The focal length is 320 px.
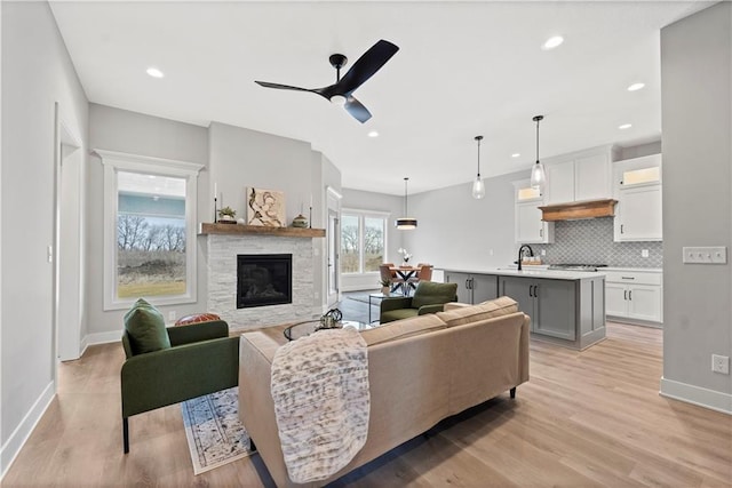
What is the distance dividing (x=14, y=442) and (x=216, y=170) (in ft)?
11.3

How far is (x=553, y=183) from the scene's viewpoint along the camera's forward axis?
234 inches

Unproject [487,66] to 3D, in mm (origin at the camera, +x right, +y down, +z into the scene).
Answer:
(1159, -1687, 3025)

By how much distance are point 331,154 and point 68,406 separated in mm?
4870

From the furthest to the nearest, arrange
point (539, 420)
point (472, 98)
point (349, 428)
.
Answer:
point (472, 98)
point (539, 420)
point (349, 428)

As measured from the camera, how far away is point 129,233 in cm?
419

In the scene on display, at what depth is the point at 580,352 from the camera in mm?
3658

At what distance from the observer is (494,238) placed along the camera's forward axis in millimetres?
7445

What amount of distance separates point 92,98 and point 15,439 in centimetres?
372

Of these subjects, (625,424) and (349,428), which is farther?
(625,424)

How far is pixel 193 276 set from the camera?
4520 mm

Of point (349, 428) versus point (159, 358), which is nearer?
point (349, 428)

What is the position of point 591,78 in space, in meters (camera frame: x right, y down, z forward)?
(2.32, -1.70, 3.27)

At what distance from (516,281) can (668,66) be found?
8.67ft

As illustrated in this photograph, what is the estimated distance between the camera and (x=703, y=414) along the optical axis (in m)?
2.30

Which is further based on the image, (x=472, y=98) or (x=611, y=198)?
(x=611, y=198)

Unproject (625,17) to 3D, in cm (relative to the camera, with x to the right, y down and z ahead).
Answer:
(198, -173, 243)

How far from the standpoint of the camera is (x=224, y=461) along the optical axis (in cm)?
180

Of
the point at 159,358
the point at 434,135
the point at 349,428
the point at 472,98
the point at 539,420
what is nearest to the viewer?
the point at 349,428

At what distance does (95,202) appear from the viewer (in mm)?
3951

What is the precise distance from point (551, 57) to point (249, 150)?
12.8 feet

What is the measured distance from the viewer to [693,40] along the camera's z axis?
2.47m

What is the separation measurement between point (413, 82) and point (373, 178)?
4.60 metres
